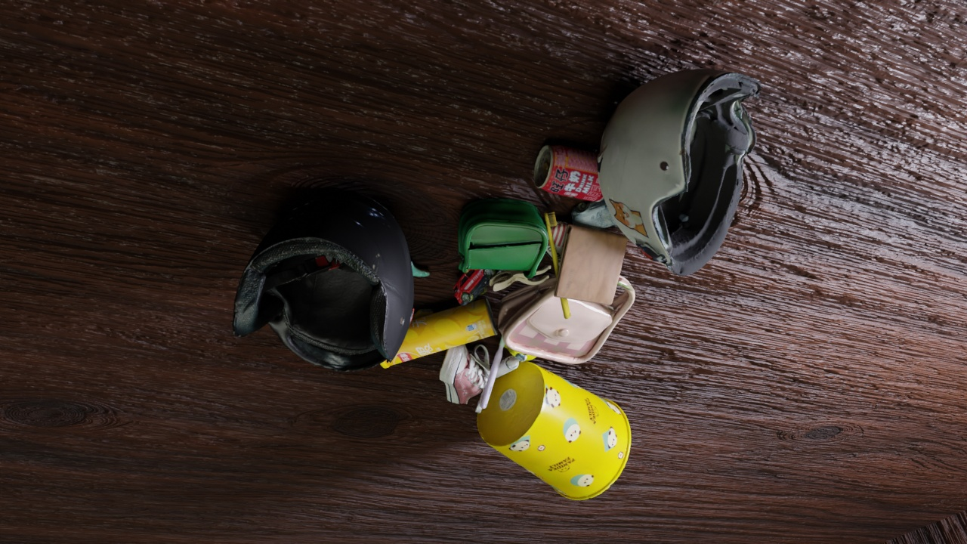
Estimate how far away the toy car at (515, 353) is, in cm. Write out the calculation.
Opposite edges: (500, 338), (535, 358)
Actual span parallel to the image plane ≈ 7.8 cm
Apparent span = √((535 − 500)² + (358 − 338)²) = 40 px
Focal length ≈ 690 px
Depth = focal length × actual span ÷ apparent span = 690 × 7.8 ÷ 40 = 134.6 cm
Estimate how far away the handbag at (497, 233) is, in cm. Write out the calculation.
Opposite edges: (458, 238), (548, 238)
Actual span parallel to the image plane ≈ 13.7 cm
Apparent span = 548 − 458 = 90 px
Depth = focal length × actual span ÷ apparent span = 690 × 13.7 ÷ 90 = 105.0 cm
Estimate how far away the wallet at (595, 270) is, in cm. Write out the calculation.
Opposite edges: (599, 230), (583, 301)
Actual span parallel to the image plane ≈ 11.2 cm
Apparent span = √((599 − 583)² + (301 − 230)²) = 73 px
Depth = focal length × actual span ÷ apparent span = 690 × 11.2 ÷ 73 = 105.9 cm
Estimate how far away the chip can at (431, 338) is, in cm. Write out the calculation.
Opposite edges: (380, 364), (495, 329)
Actual span parallel to the image plane ≈ 21.3 cm
Apparent span = √((495 − 380)² + (364 − 329)²) = 120 px
Depth = focal length × actual span ÷ apparent span = 690 × 21.3 ÷ 120 = 122.5 cm
